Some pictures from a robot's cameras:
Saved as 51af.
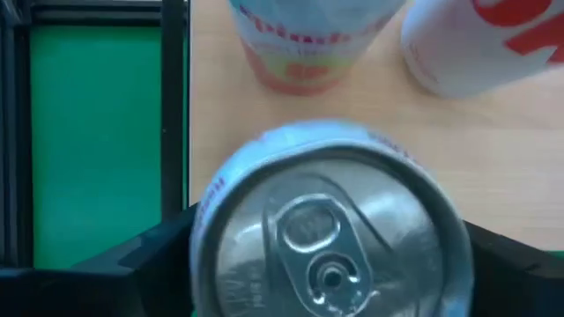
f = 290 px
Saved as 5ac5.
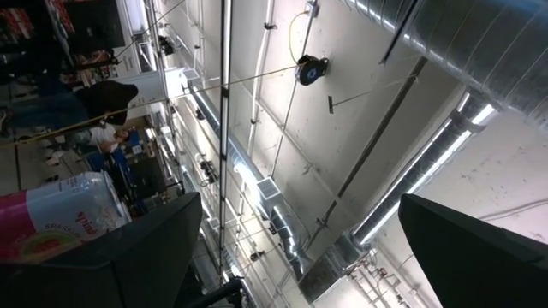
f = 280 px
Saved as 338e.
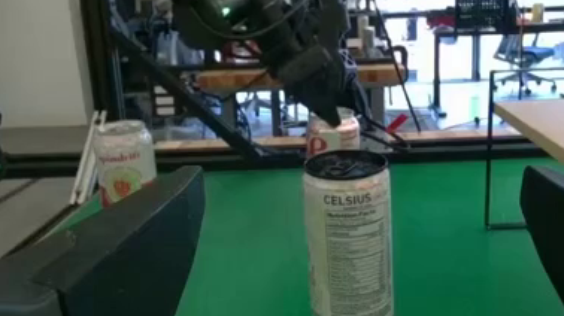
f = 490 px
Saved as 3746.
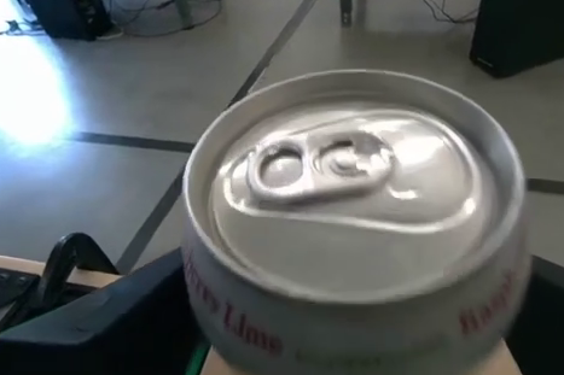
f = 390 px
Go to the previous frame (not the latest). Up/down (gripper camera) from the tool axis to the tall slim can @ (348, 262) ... Down.
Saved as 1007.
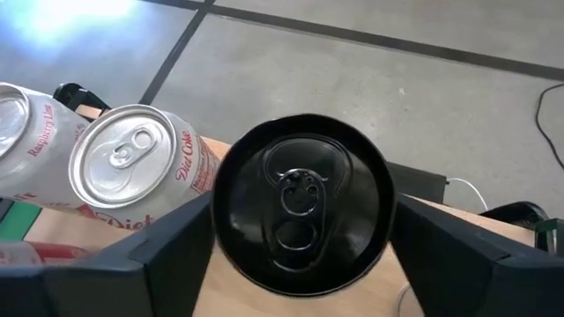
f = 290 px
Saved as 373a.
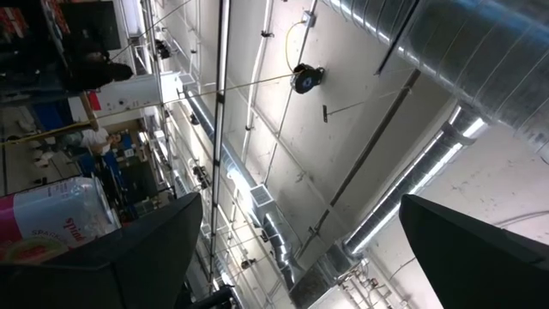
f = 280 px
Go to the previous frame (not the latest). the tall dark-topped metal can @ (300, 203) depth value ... 3.4 inches.
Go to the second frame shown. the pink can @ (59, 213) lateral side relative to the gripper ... Left.
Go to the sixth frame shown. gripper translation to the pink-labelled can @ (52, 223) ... 7.2 inches left / 2.5 inches down / 3.3 inches forward.
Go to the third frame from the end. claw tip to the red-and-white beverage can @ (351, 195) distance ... 1.5 inches.
